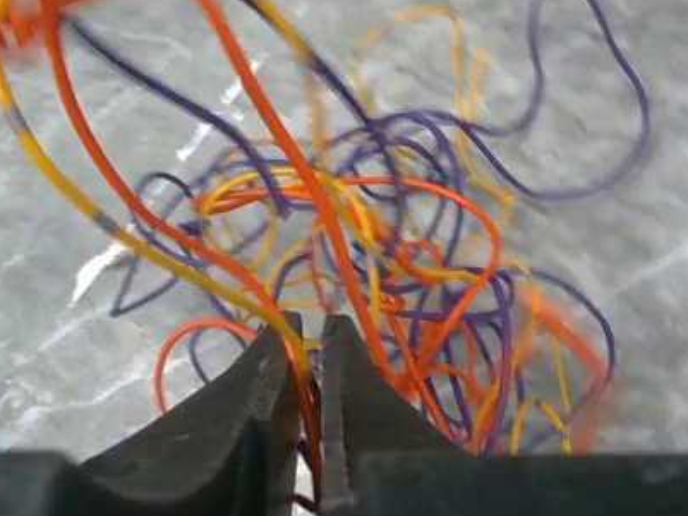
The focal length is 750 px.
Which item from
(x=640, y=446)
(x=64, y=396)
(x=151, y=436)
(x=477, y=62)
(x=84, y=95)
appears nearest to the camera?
(x=151, y=436)

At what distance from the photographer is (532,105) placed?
0.777ft

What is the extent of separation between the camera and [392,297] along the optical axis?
0.232 metres

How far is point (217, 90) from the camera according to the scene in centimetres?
27.0

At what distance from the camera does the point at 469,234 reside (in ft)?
0.772

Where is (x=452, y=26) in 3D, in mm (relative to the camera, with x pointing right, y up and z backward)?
(36, 78, -249)

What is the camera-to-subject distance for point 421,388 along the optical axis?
21.9 cm

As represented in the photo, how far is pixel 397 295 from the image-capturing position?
23.2cm

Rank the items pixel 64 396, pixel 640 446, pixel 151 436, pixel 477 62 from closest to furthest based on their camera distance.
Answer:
pixel 151 436 < pixel 640 446 < pixel 477 62 < pixel 64 396

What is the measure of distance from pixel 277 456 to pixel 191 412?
1.2cm

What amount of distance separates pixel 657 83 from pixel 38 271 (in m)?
0.225

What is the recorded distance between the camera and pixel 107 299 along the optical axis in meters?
0.268

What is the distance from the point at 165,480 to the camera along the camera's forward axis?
68 mm

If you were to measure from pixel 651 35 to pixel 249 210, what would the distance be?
0.142m

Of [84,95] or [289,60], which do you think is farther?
[84,95]

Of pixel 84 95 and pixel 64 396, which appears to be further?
pixel 84 95

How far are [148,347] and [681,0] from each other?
208 millimetres

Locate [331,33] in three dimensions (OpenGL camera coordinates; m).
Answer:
(-0.004, 0.079, -0.261)

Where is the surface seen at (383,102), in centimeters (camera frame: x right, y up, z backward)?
(1.3, 5.3, -25.1)

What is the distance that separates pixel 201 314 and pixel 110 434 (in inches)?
2.07

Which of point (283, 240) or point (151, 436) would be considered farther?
point (283, 240)

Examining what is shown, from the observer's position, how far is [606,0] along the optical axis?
9.28 inches

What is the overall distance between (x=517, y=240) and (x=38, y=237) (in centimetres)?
17.7
